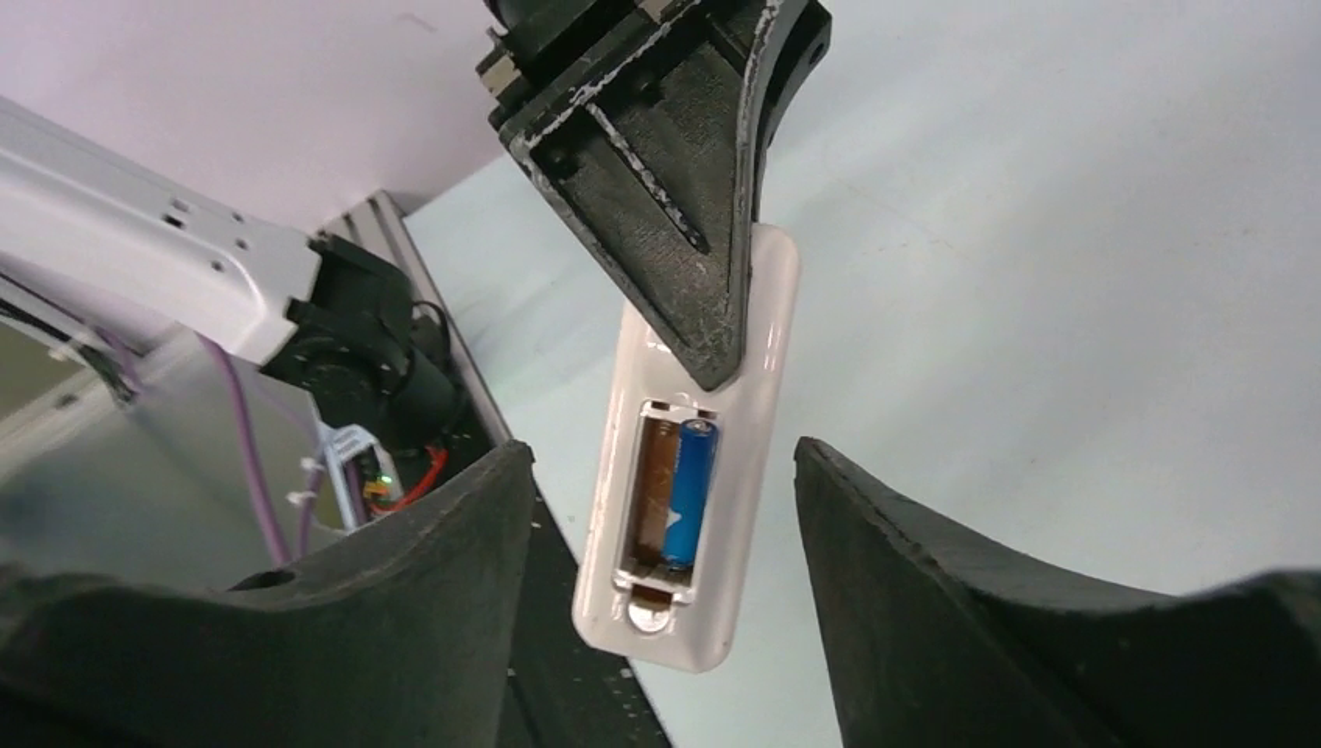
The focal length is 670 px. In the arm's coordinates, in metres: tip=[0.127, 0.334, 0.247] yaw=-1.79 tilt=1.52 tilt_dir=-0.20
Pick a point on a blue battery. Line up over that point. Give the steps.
Blue battery: pixel (695, 460)
Where the gripper would land: (719, 537)
Offset right in the picture ≈ -0.002 m
Offset up in the picture ≈ 0.017 m
Picture right, in the arm's axes = (cos(yaw), sin(yaw)) = (cos(-1.79), sin(-1.79)) = (-0.217, -0.976)
Picture up, in the arm's axes = (-sin(yaw), cos(yaw)) = (0.976, -0.217)
Move = offset right × picture right + offset up × picture up = -0.002 × (-0.217, -0.976) + 0.017 × (0.976, -0.217) = (0.017, -0.002) m
Target = tip + move = (0.127, 0.334) + (0.017, -0.002) = (0.144, 0.332) m
Length of the move = √(0.017² + (-0.002)²) = 0.017 m
Already lined up (within 0.02 m)? 0.017 < 0.02, so yes
